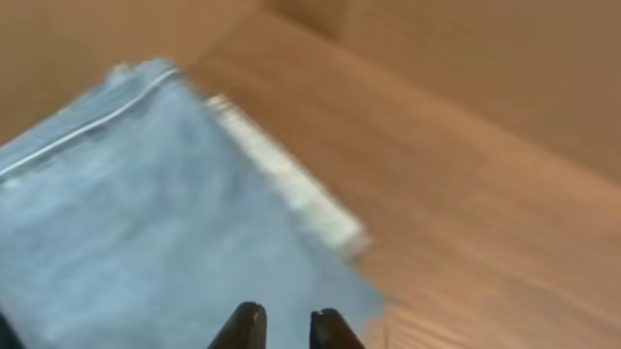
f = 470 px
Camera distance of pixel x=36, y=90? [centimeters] roughly 36.6 centimetres
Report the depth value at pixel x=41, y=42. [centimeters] roughly 34.8 centimetres
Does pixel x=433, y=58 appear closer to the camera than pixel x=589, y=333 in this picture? no
